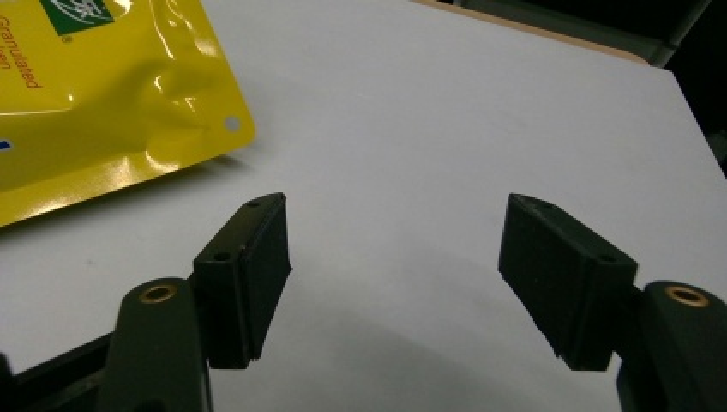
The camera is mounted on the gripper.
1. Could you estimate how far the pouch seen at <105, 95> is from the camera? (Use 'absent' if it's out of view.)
Its depth is about 136 mm.
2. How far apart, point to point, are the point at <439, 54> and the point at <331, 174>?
Somewhere around 160 mm.
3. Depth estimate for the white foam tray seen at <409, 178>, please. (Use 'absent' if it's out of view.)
absent
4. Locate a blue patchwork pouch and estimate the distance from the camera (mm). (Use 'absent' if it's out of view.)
absent
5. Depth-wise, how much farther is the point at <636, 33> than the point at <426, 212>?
Looks like 1103 mm.
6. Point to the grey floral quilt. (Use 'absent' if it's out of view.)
absent
